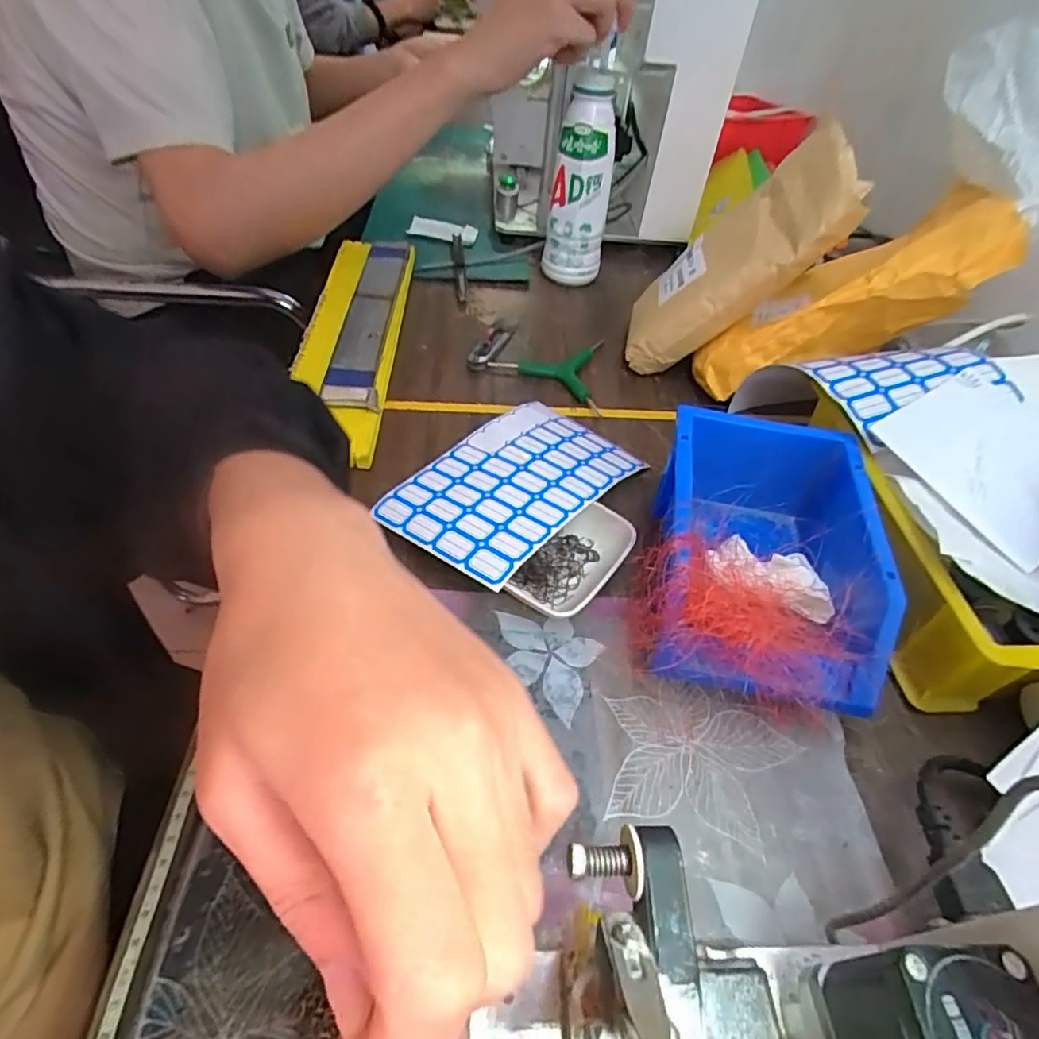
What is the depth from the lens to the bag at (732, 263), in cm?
52.2
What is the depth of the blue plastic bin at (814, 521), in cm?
36.9
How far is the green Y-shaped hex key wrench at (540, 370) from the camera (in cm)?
56.2
